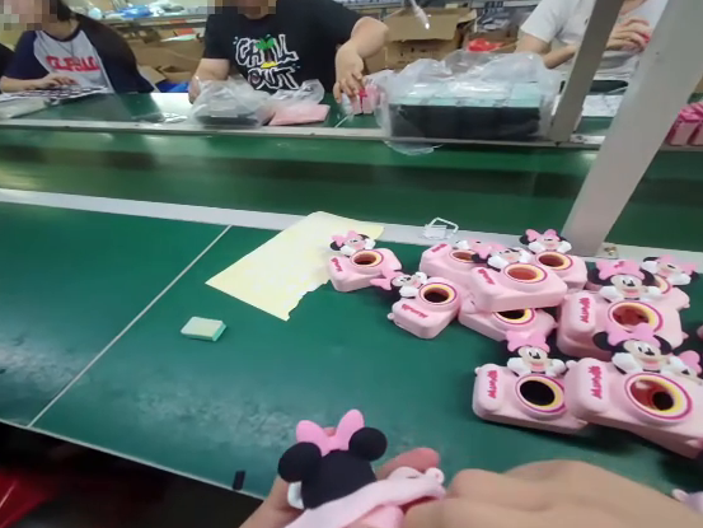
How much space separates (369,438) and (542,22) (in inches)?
62.44

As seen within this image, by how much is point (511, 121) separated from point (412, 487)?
2.847ft

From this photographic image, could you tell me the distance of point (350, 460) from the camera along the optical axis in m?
0.213

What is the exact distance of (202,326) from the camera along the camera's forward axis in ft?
1.548

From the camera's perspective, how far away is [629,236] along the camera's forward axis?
123.5 cm

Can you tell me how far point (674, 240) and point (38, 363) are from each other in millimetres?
1583

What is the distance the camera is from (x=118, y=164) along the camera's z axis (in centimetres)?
168.7

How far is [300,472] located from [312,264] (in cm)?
37.2

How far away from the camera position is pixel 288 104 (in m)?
1.033

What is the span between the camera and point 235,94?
3.268 ft

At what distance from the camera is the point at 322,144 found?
38.42 inches

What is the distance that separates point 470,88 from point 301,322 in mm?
724

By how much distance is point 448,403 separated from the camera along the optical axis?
0.394 metres

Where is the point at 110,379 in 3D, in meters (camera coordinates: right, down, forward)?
(-0.261, 0.165, 0.444)

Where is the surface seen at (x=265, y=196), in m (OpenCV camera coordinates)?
(-0.268, -0.283, 1.234)

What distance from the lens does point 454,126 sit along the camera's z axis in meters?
0.829

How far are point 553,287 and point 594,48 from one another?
2.020 feet

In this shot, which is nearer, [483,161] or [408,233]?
[408,233]

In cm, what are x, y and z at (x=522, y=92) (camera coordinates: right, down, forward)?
(37.1, -49.5, 83.3)
